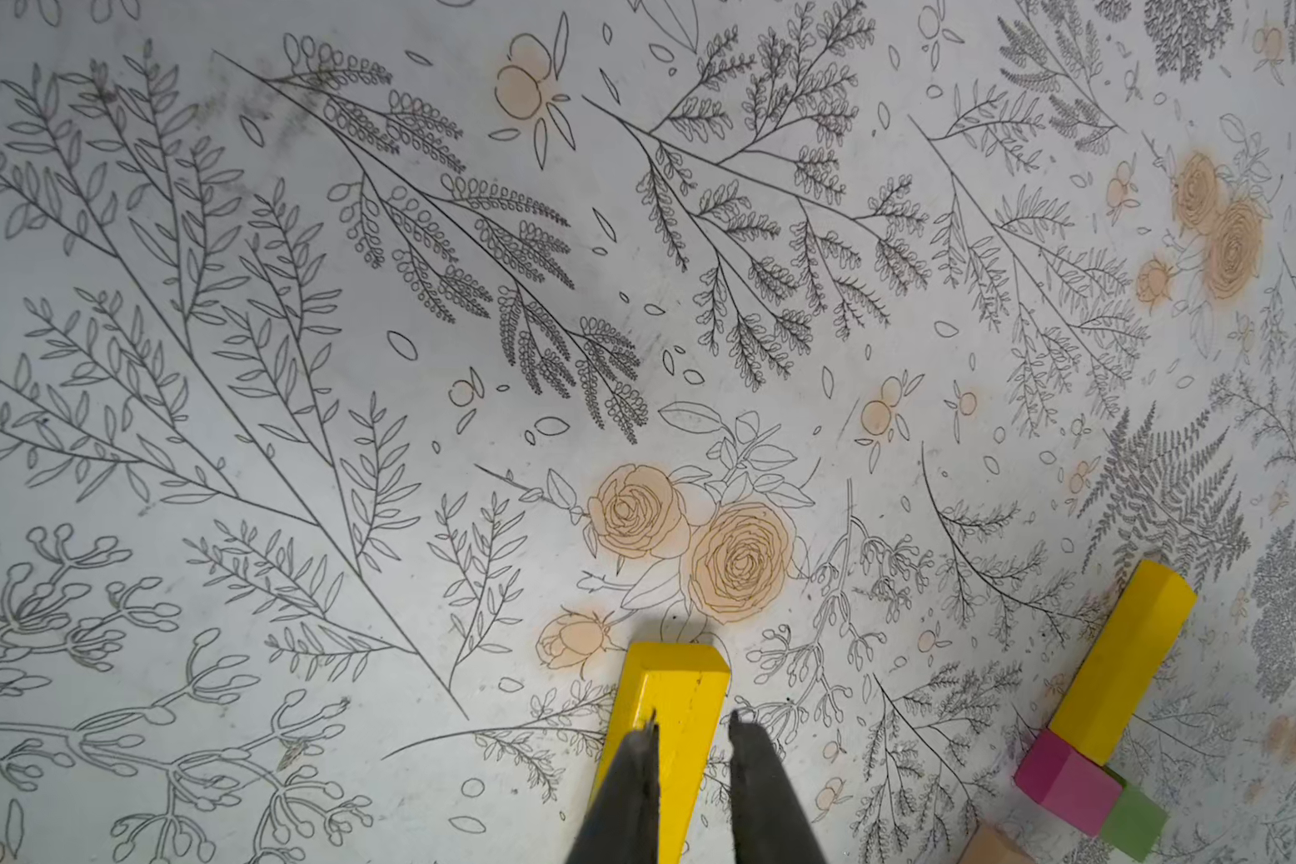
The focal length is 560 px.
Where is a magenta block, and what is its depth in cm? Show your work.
Pixel: (1061, 780)
Edge pixels: (1050, 811), (1087, 759)
Size in the image = sqrt((1087 - 1050)**2 + (811 - 759)**2) = 64 px
Real size ~ 2.9 cm
Depth = focal length * real size / size in the image = 560 * 2.9 / 64 = 25.4 cm
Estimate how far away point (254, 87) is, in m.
0.113
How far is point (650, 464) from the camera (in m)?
0.164
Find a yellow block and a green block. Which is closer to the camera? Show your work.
Yellow block: at (1105, 693), depth ~ 26.2 cm
Green block: at (1134, 826), depth ~ 30.0 cm
Compare the depths: 26.2 < 30.0
Answer: yellow block
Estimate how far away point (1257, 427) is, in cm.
29.4
